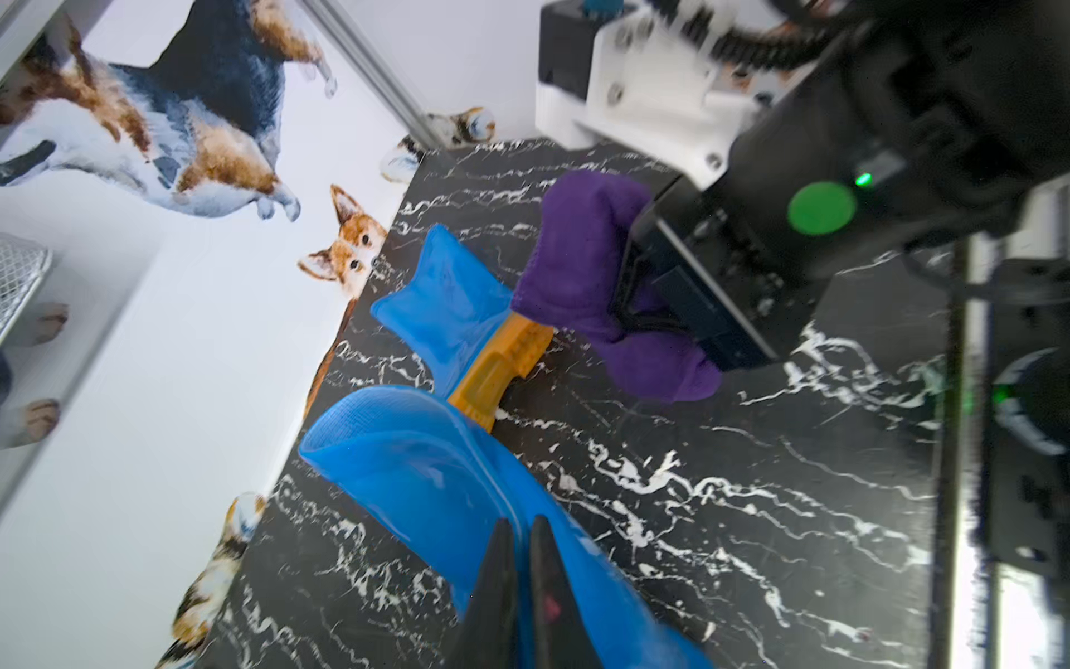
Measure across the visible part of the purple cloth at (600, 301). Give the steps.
Physical span: about 12.4 cm
Endpoints: (554, 184), (637, 395)
Span in pixels = sqrt((637 - 554)^2 + (395 - 184)^2) = 227 px
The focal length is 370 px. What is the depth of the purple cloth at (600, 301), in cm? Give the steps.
Distance = focal length * physical span / span in pixels = 370 * 12.4 / 227 = 20.2 cm
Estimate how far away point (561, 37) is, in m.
0.167
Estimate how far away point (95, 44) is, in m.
0.395
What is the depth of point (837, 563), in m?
0.265
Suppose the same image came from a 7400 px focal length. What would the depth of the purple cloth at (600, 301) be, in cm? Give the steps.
Distance = focal length * physical span / span in pixels = 7400 * 12.4 / 227 = 404.2 cm
